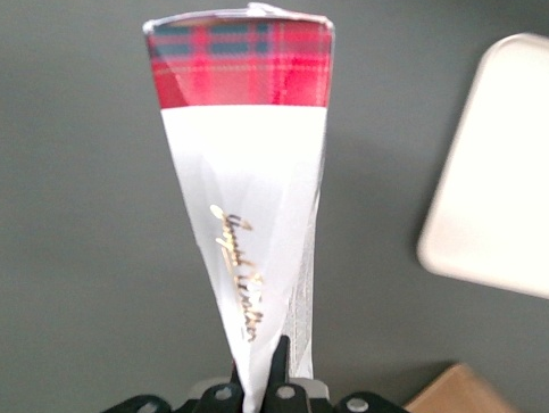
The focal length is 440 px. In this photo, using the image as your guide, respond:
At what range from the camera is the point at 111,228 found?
1.696 ft

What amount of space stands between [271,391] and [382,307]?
1.454 feet

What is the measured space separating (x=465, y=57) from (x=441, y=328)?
319mm

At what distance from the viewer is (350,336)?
54.6 centimetres

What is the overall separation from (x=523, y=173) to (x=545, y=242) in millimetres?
91

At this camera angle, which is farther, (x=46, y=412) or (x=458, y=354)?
(x=46, y=412)

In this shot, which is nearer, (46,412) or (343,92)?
(343,92)

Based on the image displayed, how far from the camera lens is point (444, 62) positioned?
449mm

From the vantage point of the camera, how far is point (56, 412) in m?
0.596

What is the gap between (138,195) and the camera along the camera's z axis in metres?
0.504

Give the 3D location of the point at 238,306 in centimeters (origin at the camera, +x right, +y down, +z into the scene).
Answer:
(-1.0, 2.6, 11.7)

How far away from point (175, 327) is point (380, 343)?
257mm

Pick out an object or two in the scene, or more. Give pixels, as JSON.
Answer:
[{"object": "red tartan band", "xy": [240, 62]}]

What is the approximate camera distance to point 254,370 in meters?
0.123

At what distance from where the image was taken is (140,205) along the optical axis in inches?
19.99

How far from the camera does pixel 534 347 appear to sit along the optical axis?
0.541 meters

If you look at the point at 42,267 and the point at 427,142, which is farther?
the point at 42,267

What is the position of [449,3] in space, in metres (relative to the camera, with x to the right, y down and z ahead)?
(0.175, -0.202, 0.434)
